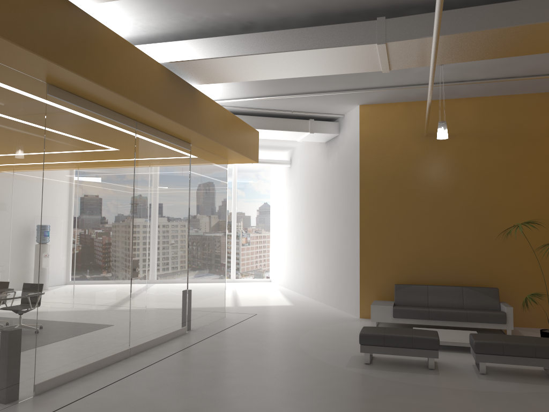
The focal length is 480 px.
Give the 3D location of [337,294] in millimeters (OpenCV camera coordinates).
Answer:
(1475, 2078, 11134)

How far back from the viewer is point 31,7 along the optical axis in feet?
14.0

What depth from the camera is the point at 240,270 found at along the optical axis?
57.3ft

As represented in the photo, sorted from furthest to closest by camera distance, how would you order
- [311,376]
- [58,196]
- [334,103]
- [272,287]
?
1. [272,287]
2. [334,103]
3. [311,376]
4. [58,196]

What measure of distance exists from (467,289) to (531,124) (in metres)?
3.42

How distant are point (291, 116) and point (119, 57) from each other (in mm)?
6058

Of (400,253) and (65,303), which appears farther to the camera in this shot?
(400,253)

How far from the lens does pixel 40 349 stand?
16.4 ft

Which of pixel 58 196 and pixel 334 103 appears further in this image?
pixel 334 103

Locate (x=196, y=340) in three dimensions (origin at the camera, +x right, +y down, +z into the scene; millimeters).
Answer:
(-1249, 2150, 7612)

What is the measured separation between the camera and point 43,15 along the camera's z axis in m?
4.40

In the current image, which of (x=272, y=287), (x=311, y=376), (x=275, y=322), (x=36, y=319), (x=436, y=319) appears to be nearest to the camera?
(x=36, y=319)

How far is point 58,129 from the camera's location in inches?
208

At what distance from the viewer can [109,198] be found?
242 inches

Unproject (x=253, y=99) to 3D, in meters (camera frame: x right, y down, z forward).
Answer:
(-0.43, -2.17, 9.68)

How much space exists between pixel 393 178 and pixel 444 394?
5482 millimetres

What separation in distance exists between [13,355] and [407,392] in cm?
404

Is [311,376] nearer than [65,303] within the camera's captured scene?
No

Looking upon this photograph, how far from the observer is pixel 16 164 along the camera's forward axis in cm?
470

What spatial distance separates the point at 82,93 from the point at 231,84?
3.83 metres

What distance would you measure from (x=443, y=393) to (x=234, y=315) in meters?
5.67

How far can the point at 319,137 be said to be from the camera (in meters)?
11.6

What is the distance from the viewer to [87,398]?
4.83 metres
